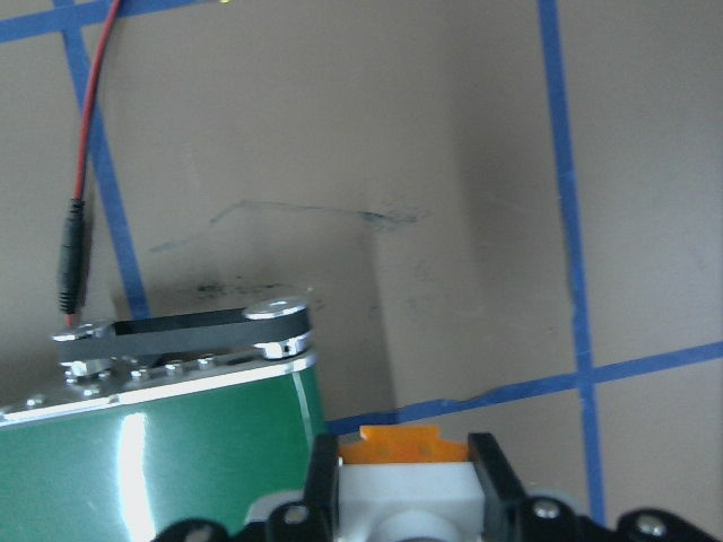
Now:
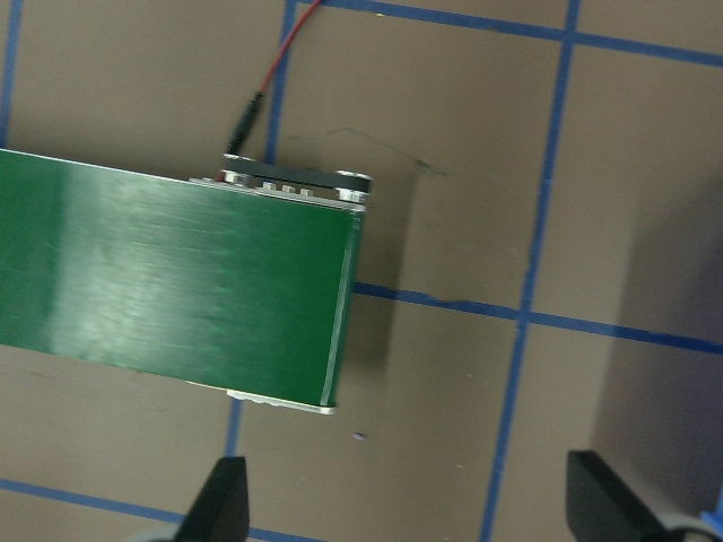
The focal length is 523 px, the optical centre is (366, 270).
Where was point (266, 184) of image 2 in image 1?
[136, 374]
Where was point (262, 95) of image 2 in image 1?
[84, 202]
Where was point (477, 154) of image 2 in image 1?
[448, 174]
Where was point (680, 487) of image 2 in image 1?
out of view
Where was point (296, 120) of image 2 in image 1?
[154, 219]
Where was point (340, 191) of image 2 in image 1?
[264, 348]
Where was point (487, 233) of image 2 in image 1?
[500, 284]
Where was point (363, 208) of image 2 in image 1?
[307, 359]
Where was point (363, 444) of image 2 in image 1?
out of view
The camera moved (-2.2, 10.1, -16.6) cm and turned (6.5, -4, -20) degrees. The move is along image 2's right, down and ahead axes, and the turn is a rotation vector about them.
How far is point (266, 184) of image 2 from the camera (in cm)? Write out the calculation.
In image 1: (136, 374)
Lens distortion: small
Without the rotation = (136, 374) rotated by (-6.5, 4, 20) degrees = (142, 353)
Parallax in y = 353 − 184 = 169 px
Pixels from centre = 353 − 270 = 83 px
Depth = (focal length × move down − pixels from centre × move ahead) / parallax = (523 × 10.1 − 83 × (-16.6)) / 169 = (5282.3 − (-1377.8)) / 169 = 6660.1 / 169 = 39.4 cm
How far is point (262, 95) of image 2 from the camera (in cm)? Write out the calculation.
In image 1: (84, 202)
Lens distortion: small
Without the rotation = (84, 202) rotated by (-6.5, 4, 20) degrees = (161, 180)
Parallax in x = 161 − 262 = -101 px
Pixels from centre = 161 − 366 = -205 px
Depth = (focal length × move right − pixels from centre × move ahead) / parallax = (523 × (-2.2) − (-205) × (-16.6)) / (-101) = (-1150.6 − 3403) / (-101) = -4553.6 / (-101) = 45.1 cm
